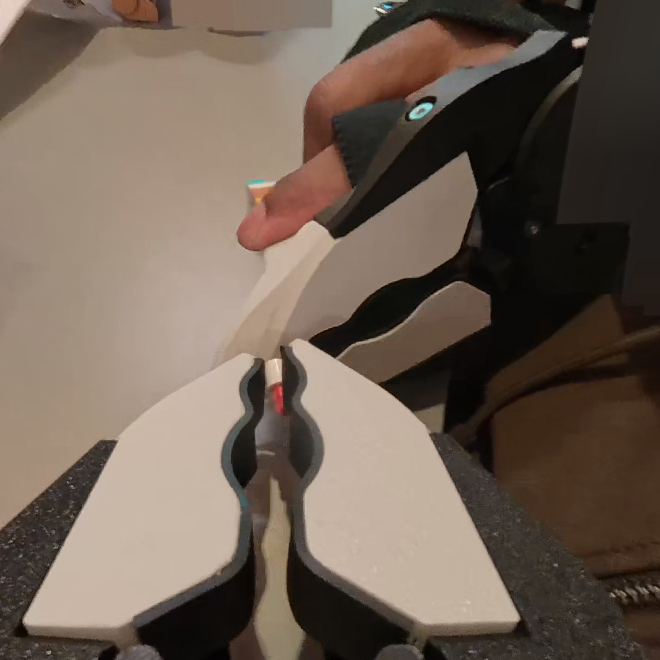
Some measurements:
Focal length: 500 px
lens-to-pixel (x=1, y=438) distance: 162 mm.
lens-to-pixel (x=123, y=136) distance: 277 mm.
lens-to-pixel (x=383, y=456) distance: 90 mm.
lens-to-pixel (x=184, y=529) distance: 71 mm.
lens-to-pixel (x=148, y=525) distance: 71 mm.
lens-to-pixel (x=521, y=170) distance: 150 mm.
